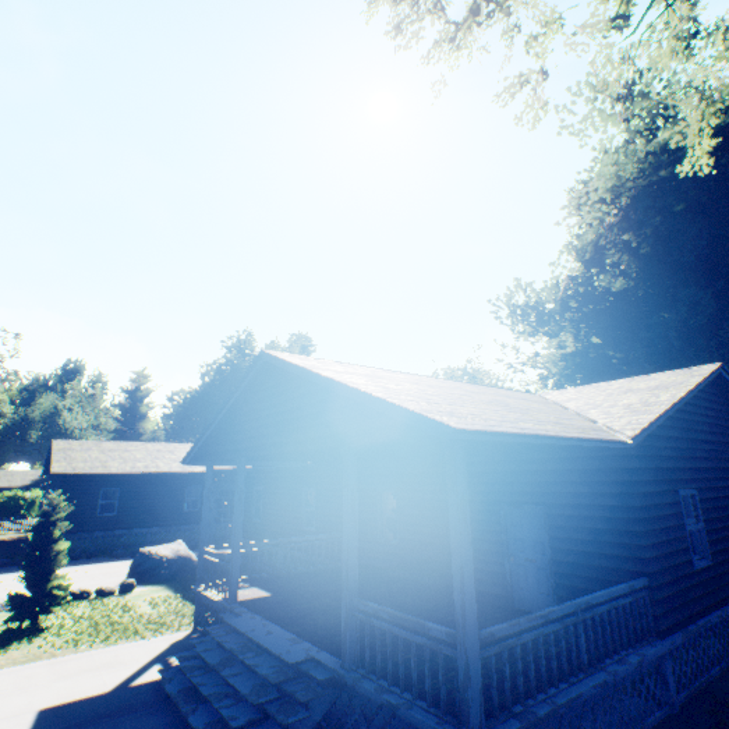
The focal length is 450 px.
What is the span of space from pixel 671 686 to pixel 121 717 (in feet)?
31.5

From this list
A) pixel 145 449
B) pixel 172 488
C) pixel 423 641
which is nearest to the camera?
pixel 423 641

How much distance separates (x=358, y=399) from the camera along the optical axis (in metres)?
7.00

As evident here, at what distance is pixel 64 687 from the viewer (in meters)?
9.42

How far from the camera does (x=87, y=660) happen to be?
1083 centimetres

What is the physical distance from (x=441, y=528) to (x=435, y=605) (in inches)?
85.7

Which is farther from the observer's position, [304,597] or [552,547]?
[304,597]

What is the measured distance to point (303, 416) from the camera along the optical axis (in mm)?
9445

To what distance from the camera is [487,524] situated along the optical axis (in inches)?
447

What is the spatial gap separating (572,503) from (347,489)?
516 cm

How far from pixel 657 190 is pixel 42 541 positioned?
29587 mm

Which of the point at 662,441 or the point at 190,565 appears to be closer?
the point at 662,441

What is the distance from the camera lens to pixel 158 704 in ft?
28.4

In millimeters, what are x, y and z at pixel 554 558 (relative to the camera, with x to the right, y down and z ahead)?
(4129, 4197, 9857)

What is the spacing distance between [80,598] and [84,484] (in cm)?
1333

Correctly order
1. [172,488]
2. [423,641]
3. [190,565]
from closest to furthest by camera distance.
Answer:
[423,641] < [190,565] < [172,488]

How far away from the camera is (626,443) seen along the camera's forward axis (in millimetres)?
7819

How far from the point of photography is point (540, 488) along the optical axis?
1030 centimetres

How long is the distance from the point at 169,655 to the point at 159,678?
50.0 inches

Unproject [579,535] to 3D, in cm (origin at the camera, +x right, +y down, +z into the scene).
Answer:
(450, 358, 947)

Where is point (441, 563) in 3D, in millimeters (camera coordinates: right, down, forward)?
(1940, 4999, 11472)

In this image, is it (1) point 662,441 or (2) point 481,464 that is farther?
(2) point 481,464

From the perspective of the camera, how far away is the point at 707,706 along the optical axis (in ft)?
26.5
